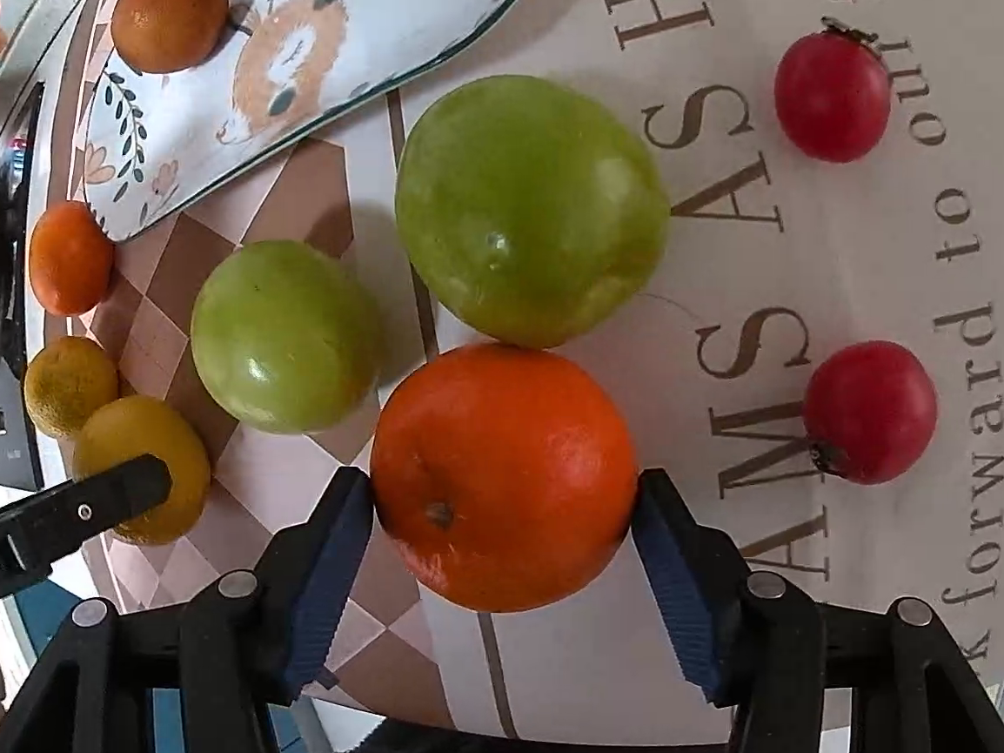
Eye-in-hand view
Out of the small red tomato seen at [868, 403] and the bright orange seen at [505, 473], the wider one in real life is the bright orange.
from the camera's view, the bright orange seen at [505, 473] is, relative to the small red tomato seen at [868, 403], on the left.
